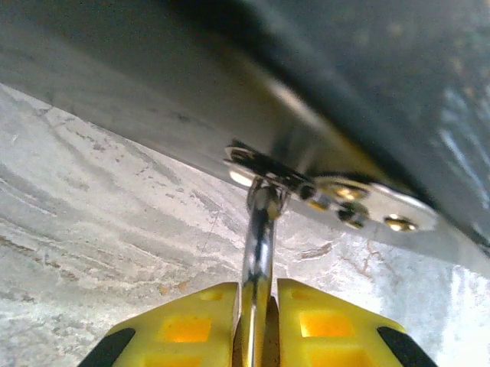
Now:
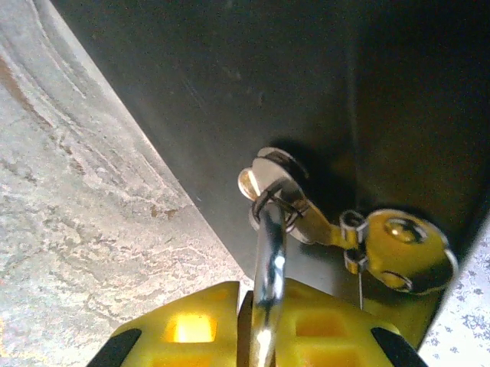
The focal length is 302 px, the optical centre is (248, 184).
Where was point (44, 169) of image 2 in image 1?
[37, 287]
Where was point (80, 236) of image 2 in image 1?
[92, 333]
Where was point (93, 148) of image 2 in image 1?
[79, 255]
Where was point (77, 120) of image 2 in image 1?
[55, 237]
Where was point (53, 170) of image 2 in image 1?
[47, 286]
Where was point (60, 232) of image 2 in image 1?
[71, 335]
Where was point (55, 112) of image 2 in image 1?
[32, 237]
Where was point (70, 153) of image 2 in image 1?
[58, 266]
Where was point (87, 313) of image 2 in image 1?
out of view
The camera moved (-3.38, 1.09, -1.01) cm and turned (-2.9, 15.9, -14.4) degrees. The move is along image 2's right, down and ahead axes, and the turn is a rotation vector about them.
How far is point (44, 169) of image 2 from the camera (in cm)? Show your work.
Same point in image 1: (37, 287)
Lens distortion: small
With the camera's turn undone = (37, 287) rotated by (2.9, -15.9, 14.4) degrees = (-144, 215)
Shift in x = -144 - 44 = -188 px
Pixels from centre = -144 - 248 = -392 px
Depth = (focal length * move right - pixels from centre * move ahead) / shift = (302 * (-3.38) - (-392) * (-1.01)) / (-188) = (-1020.76 - 395.92) / (-188) = -1416.68 / (-188) = 7.5 cm
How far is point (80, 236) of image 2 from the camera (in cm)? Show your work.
Same point in image 1: (92, 333)
Lens distortion: small
With the camera's turn undone = (92, 333) rotated by (2.9, -15.9, 14.4) degrees = (-71, 283)
Shift in x = -71 - 80 = -151 px
Pixels from centre = -71 - 248 = -319 px
Depth = (focal length * move right - pixels from centre * move ahead) / shift = (302 * (-3.38) - (-319) * (-1.01)) / (-151) = (-1020.76 - 322.19) / (-151) = -1342.95 / (-151) = 8.9 cm
